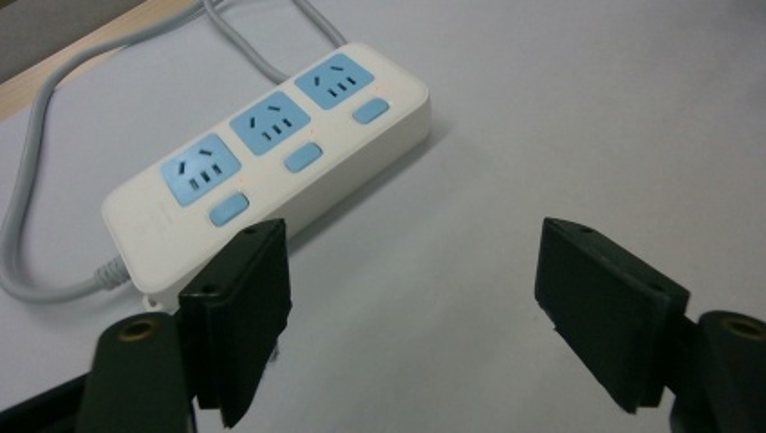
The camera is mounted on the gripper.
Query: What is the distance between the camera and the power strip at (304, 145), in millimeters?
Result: The depth is 194 millimeters.
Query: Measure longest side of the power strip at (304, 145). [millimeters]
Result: Maybe 165 millimeters.
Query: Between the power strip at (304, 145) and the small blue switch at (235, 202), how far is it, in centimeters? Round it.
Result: The distance is about 4 centimeters.
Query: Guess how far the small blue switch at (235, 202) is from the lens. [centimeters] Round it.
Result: It's roughly 18 centimeters from the lens.
